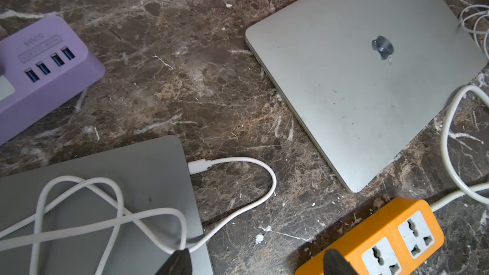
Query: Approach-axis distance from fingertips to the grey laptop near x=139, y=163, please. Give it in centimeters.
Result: about 10.0 cm
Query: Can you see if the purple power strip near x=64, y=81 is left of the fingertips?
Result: yes
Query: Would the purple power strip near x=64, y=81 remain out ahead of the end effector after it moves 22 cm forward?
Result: no
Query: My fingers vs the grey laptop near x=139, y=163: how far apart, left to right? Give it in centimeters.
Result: left by 10.4 cm
